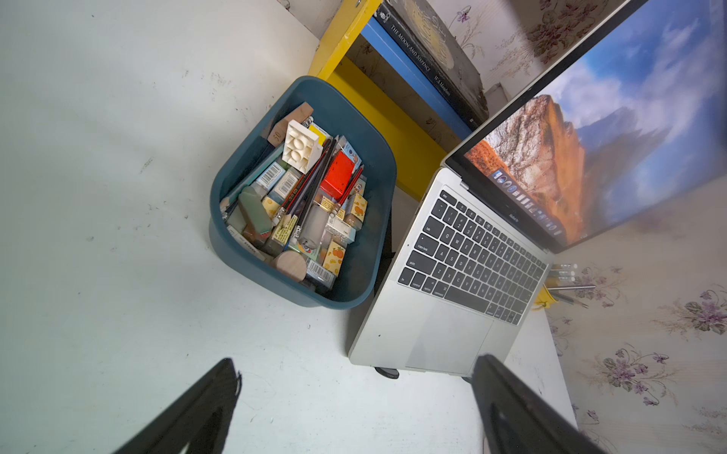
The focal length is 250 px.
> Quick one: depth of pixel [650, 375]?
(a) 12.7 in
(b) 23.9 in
(b)
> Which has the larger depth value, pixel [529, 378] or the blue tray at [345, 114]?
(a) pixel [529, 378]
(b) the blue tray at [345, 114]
(a)
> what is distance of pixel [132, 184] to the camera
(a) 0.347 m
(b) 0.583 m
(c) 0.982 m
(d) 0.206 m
(d)
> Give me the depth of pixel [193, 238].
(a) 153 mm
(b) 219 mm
(b)
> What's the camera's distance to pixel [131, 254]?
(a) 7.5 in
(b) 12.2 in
(a)
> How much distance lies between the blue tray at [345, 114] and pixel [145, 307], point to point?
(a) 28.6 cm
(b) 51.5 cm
(a)
